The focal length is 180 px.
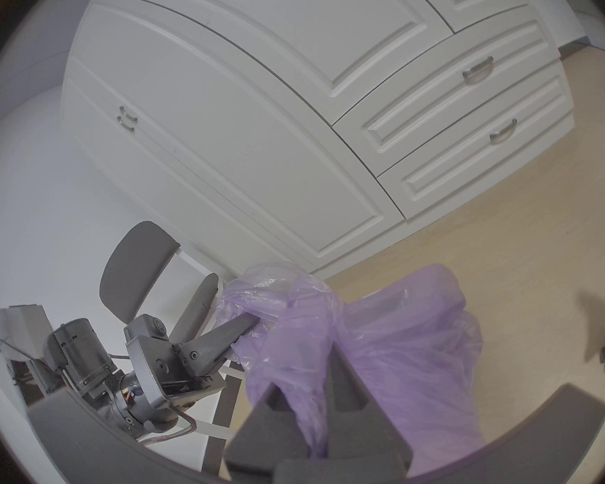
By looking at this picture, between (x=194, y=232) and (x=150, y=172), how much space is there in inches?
12.42

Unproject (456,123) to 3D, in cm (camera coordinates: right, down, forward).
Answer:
(37.7, -30.0, 31.3)

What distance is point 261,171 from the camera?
0.518 metres

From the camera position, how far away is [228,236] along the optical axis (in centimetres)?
72.8

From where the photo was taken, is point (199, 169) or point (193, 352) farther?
point (199, 169)

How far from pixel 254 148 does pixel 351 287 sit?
577 millimetres

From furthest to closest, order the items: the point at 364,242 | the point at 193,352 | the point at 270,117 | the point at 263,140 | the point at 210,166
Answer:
the point at 364,242, the point at 210,166, the point at 263,140, the point at 270,117, the point at 193,352

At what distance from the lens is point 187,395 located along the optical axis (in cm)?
9.5

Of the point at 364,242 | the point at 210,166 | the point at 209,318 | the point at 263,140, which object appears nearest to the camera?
the point at 209,318

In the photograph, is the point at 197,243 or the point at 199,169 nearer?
the point at 199,169

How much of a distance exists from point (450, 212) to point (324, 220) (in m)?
0.427

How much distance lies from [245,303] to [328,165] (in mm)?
440

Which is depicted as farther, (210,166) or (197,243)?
(197,243)

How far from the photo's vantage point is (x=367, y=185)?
1.606 ft

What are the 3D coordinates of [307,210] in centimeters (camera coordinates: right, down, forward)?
(1.5, -10.2, 58.5)

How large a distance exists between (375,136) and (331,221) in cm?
29.4

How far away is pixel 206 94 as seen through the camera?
14.95 inches

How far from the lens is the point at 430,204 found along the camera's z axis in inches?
18.77

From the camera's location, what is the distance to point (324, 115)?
0.388 meters

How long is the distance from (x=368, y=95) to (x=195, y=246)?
904mm

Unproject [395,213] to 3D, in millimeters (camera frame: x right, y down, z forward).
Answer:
(292, -92, 530)

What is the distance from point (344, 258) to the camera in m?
0.714

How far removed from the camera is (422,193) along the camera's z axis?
18.25 inches
